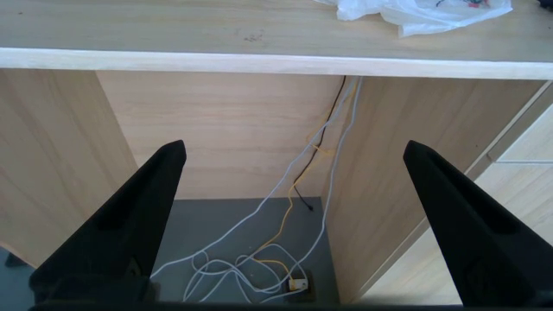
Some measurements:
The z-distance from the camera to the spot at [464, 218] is 0.095 metres.
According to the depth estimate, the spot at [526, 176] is 0.416 metres from the camera.
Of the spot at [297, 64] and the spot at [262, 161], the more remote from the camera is the spot at [262, 161].
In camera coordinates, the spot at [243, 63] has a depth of 0.243 metres.
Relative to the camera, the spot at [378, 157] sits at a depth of 0.751 metres.
